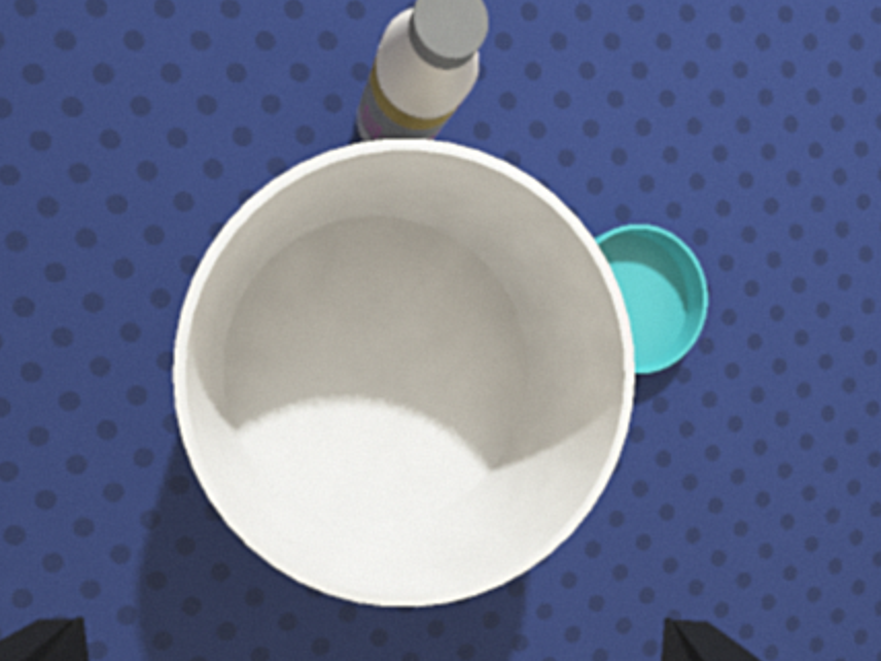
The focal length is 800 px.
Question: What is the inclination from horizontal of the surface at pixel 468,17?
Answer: 0 degrees.

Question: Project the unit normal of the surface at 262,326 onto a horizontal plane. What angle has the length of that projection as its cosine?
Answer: 90 degrees.

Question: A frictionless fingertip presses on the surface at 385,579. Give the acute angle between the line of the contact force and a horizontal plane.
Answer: 1 degree.

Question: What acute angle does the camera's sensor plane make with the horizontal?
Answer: 12 degrees.

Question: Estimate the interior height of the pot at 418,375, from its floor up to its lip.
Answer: 113 mm.

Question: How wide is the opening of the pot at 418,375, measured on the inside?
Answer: 191 mm.

